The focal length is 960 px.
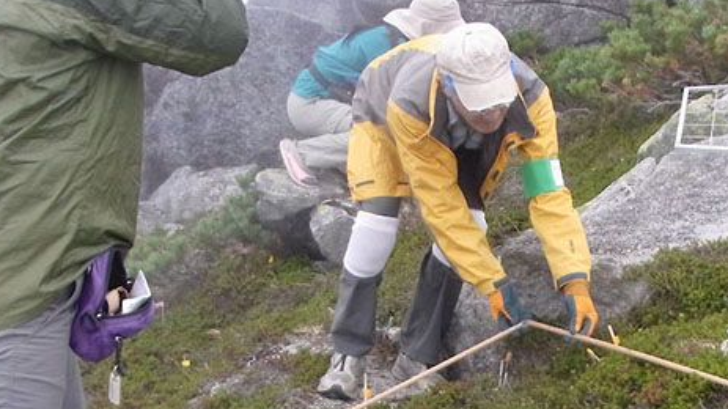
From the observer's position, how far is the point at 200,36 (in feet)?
11.7

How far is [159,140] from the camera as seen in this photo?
1534cm

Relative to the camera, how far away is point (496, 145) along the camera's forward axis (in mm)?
6009

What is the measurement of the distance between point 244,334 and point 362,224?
2742 millimetres

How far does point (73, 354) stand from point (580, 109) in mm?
8503

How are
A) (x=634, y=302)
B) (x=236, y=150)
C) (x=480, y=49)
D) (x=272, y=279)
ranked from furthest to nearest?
(x=236, y=150) > (x=272, y=279) > (x=634, y=302) > (x=480, y=49)

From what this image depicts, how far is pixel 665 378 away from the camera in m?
5.20

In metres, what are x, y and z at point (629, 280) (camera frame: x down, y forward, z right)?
(0.55, 6.67, 1.89)

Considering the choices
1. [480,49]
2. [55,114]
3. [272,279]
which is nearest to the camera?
[55,114]

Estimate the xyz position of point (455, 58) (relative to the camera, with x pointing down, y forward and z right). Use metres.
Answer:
(-0.80, 5.26, 0.50)

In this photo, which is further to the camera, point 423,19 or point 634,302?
point 423,19

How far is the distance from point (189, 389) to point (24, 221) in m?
4.52

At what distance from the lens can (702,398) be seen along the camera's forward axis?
16.2 ft

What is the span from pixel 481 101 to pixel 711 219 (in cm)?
327

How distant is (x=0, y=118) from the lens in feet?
11.6

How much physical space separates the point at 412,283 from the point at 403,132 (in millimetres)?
2911

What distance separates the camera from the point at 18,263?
3634mm

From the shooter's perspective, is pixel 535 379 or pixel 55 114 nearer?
pixel 55 114

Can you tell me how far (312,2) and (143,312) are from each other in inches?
634

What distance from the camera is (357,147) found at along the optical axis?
6.50m

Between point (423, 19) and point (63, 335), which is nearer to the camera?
point (63, 335)

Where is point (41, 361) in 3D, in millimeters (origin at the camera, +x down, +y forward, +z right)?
(574, 3761, -1165)

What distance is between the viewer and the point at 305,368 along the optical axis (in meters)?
7.56
